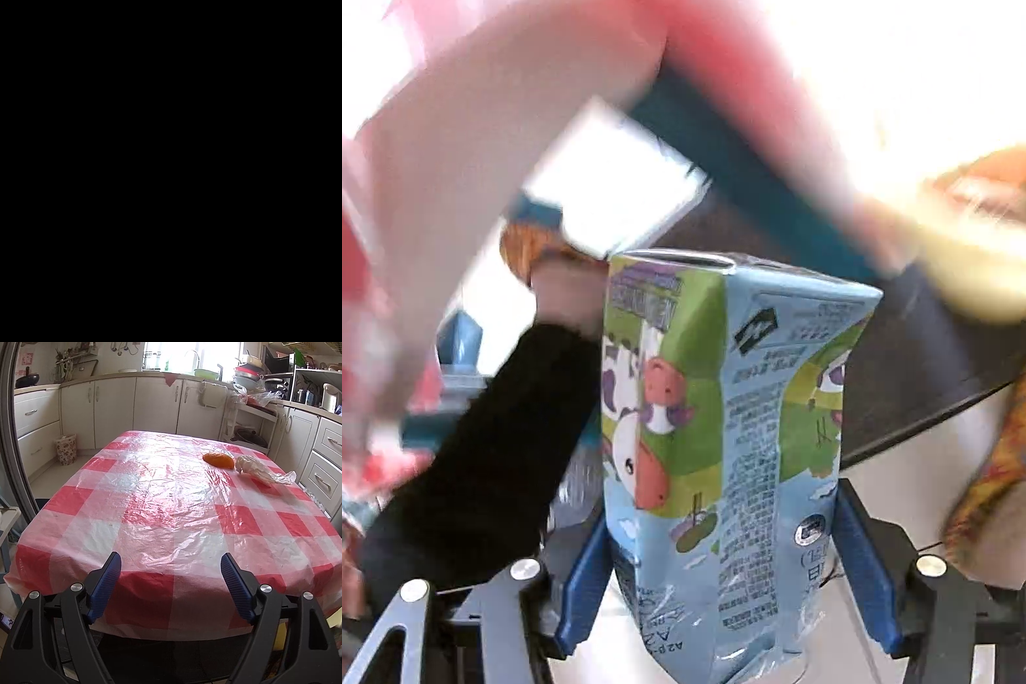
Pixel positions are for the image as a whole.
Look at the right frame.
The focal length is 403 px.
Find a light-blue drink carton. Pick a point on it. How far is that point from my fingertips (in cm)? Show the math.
Where the fingertips would meet: at (731, 503), depth ≈ 12.9 cm
Light-blue drink carton: at (728, 450), depth ≈ 8.3 cm
Ahead = object depth - fingertip depth = 8.3 - 12.9 = -4.6 cm
Right of the fingertips ≈ -0.1 cm
Down from the fingertips ≈ -2.5 cm
Total distance = sqrt(ahead^2 + right^2 + down^2) = sqrt((-4.6)^2 + (-0.1)^2 + (-2.5)^2) = 5.2 cm
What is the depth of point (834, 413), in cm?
9.8
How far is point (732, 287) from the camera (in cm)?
6.4
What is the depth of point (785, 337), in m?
0.080
